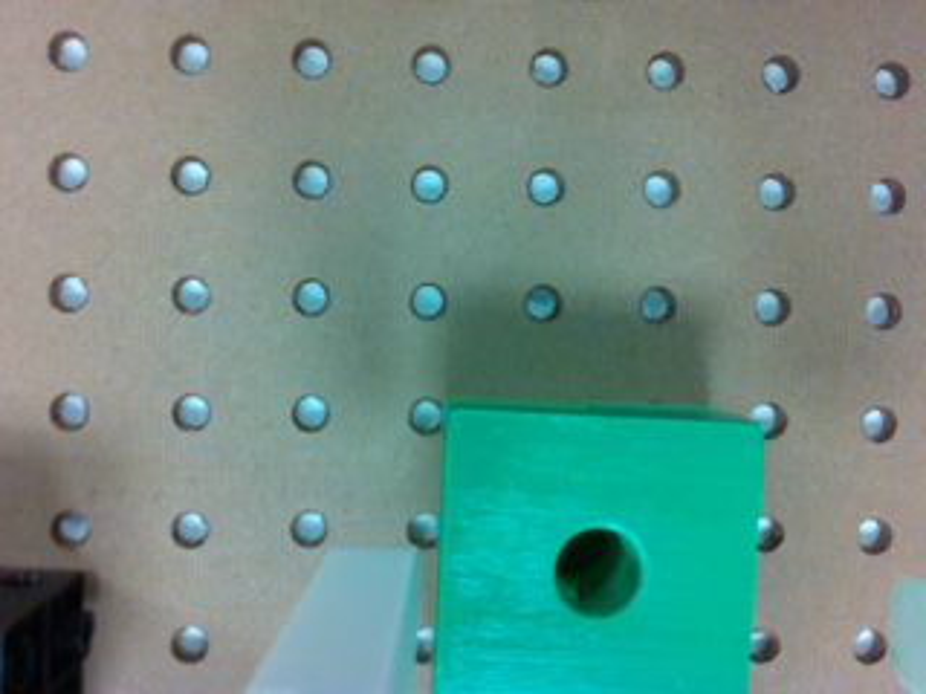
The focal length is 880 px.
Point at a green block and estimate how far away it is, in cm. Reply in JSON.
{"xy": [597, 571], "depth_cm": 18.6}
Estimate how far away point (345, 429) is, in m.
0.194
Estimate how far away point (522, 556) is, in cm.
16.5
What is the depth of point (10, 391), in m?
0.190
